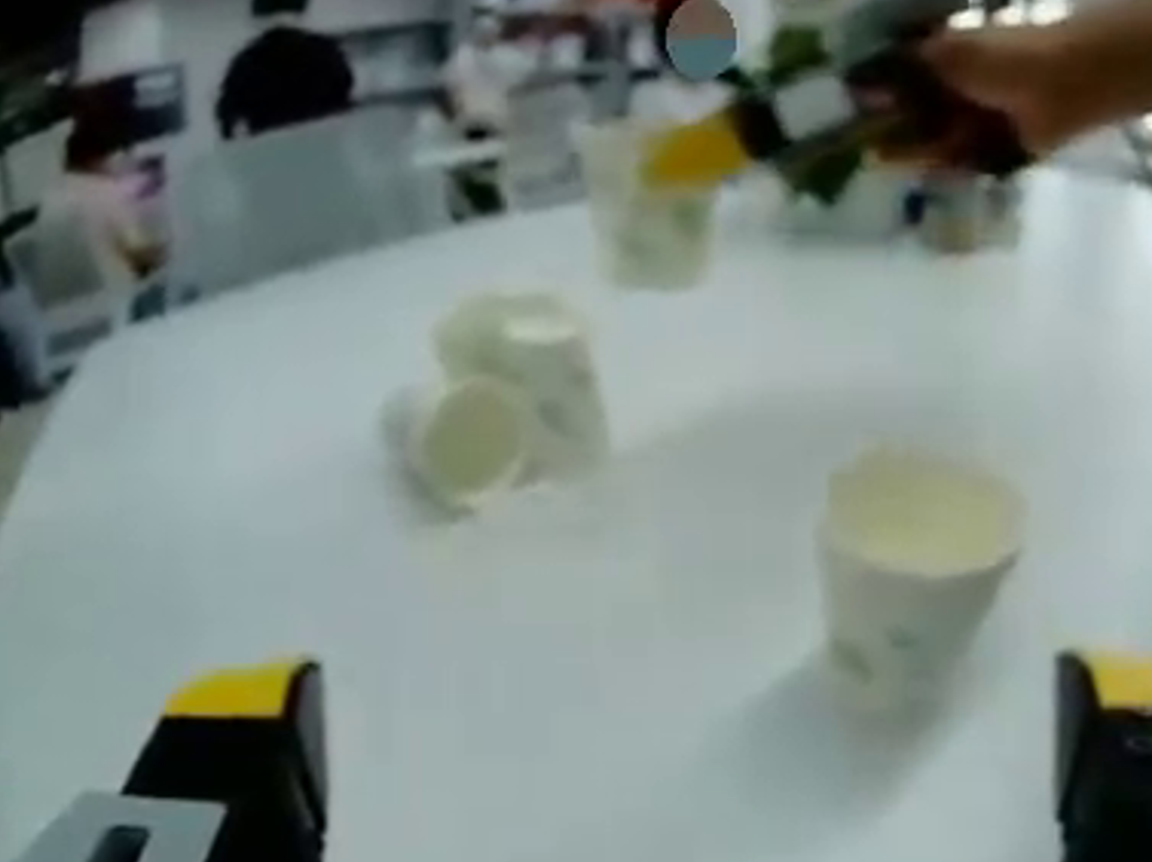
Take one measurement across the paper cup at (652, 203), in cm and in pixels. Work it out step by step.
Physical span ~ 6.0 cm
Edge pixels: (594, 215), (714, 192)
Span in pixels = sqrt((714 - 594)**2 + (215 - 192)**2) = 122 px
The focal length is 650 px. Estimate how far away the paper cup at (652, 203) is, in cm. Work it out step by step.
Distance from the camera = focal length * physical span / span in pixels = 650 * 6.0 / 122 = 32.0 cm
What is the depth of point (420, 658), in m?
0.257
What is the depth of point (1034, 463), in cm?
36.1
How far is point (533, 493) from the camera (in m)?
0.372
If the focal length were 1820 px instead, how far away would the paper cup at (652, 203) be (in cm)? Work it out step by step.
Distance from the camera = focal length * physical span / span in pixels = 1820 * 6.0 / 122 = 89.5 cm
